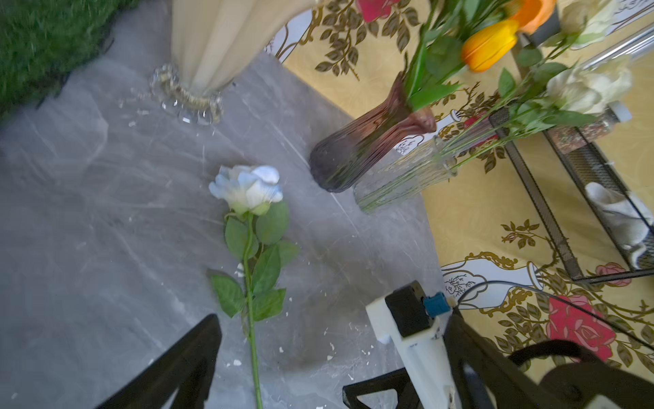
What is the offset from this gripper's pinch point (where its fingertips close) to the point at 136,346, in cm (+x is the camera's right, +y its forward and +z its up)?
(-17.0, 10.5, -7.1)

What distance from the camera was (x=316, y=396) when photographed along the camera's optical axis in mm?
291

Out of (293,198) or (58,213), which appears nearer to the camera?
(58,213)

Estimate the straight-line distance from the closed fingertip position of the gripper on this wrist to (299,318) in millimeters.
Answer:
249

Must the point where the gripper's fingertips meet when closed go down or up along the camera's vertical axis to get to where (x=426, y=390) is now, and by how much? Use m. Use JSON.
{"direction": "down", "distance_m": 0.084}

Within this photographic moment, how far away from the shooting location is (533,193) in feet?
1.99

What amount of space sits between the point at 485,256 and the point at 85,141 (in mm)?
856

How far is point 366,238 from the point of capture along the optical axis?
0.48 m

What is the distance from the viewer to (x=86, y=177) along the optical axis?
0.22 metres

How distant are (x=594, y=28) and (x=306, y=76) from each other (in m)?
0.52

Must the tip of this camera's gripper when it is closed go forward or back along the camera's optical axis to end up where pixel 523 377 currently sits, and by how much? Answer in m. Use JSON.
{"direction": "back", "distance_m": 0.030}

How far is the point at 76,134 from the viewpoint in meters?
0.23

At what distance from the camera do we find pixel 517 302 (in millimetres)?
589

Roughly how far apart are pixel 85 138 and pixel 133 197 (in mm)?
71

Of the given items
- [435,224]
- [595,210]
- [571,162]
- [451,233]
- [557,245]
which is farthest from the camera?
[435,224]

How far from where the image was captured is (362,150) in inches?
15.20

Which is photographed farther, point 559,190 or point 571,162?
point 559,190

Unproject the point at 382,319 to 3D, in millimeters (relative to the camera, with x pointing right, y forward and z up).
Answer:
(44, 189, -94)

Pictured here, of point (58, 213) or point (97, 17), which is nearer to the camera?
point (58, 213)

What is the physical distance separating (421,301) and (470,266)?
62.1cm

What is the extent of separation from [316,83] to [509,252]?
0.67m

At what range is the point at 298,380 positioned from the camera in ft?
0.93

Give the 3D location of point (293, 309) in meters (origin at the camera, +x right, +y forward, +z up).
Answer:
(-0.049, 0.316, -0.144)

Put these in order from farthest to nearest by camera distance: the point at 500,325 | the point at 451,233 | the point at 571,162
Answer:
the point at 451,233, the point at 500,325, the point at 571,162

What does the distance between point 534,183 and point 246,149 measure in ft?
2.38

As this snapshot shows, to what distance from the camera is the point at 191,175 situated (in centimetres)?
29.1

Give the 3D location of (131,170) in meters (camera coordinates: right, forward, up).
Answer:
(-0.215, 0.249, 0.029)
